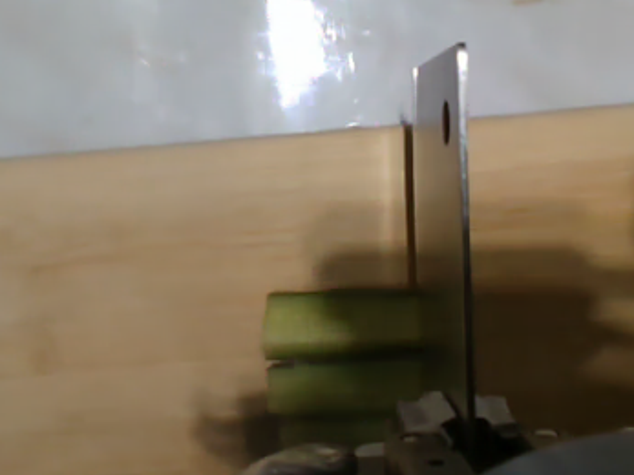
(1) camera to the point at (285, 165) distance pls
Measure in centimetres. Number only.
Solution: 29
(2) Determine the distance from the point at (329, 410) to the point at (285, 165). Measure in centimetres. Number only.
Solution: 9
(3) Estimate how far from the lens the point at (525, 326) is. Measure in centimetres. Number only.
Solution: 30
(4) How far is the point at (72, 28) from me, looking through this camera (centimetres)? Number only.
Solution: 31
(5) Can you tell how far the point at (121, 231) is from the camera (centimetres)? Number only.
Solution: 30
